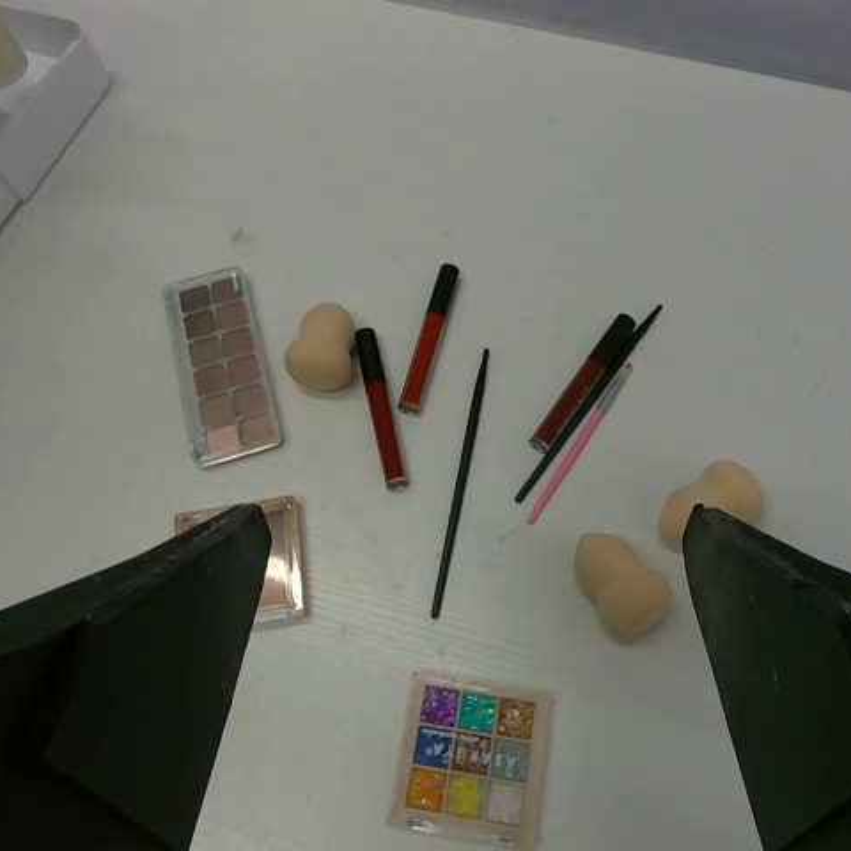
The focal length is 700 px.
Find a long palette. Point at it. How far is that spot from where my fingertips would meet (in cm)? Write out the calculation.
Where the fingertips would meet: at (471, 520), depth ≈ 14.9 cm
Long palette: at (226, 364), depth ≈ 42.8 cm
Forward = object depth − fingertip depth = 42.8 − 14.9 = 27.9 cm
Right of the fingertips ≈ -15.0 cm
Down from the fingertips ≈ -5.7 cm
Total distance = √(forward² + right² + down²) = √(27.9² + (-15.0)² + (-5.7)²) = 32.2 cm
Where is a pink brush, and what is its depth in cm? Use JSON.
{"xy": [578, 442], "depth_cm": 40.4}
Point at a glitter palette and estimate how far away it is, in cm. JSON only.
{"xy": [470, 754], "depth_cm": 33.8}
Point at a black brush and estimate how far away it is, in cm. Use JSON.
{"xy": [461, 483], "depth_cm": 39.6}
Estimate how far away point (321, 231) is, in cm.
47.2
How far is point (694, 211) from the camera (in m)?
0.47
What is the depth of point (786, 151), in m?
0.50
